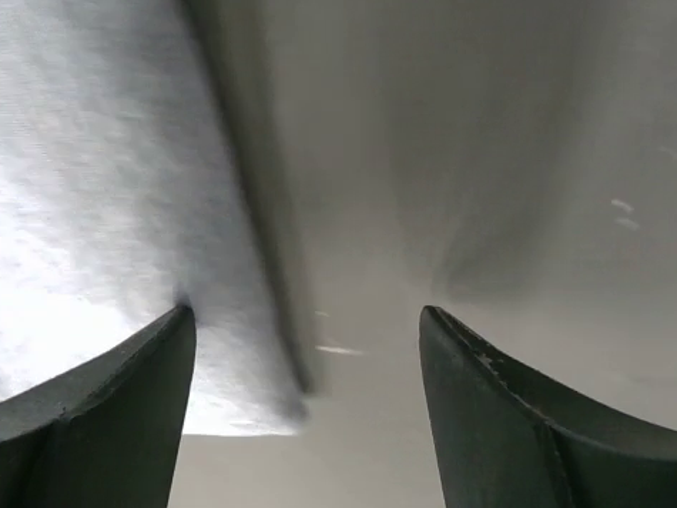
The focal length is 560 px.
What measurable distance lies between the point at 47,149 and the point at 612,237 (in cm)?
14.7

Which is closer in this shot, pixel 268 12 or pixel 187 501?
pixel 268 12

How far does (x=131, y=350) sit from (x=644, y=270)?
4.52 inches

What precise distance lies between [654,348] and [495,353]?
6.3 centimetres

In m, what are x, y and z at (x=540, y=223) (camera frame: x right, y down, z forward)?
(0.047, -0.007, 0.130)

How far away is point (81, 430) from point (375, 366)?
12.0 cm

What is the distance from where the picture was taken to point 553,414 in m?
0.082

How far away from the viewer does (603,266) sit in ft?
0.439

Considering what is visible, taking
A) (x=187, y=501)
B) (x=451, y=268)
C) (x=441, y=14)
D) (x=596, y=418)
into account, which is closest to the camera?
(x=596, y=418)

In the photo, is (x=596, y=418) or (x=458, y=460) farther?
(x=458, y=460)

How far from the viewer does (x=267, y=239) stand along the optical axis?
0.158 m

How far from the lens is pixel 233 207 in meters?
0.152

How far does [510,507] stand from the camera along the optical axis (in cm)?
8.3

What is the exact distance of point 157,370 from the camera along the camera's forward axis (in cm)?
11.0

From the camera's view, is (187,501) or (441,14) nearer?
(441,14)

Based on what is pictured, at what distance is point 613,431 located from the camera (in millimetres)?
73

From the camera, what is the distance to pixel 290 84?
12.3 centimetres

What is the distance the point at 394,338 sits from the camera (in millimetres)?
173

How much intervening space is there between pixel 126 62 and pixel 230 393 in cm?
12.1

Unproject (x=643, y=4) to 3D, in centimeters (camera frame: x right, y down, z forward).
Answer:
(5.2, -4.2, 9.5)

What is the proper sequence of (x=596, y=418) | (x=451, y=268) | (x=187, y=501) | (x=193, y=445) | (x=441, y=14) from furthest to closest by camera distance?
(x=187, y=501) → (x=193, y=445) → (x=451, y=268) → (x=441, y=14) → (x=596, y=418)

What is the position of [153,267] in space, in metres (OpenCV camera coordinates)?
(-0.058, 0.004, 0.173)

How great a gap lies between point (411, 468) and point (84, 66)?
0.184 meters
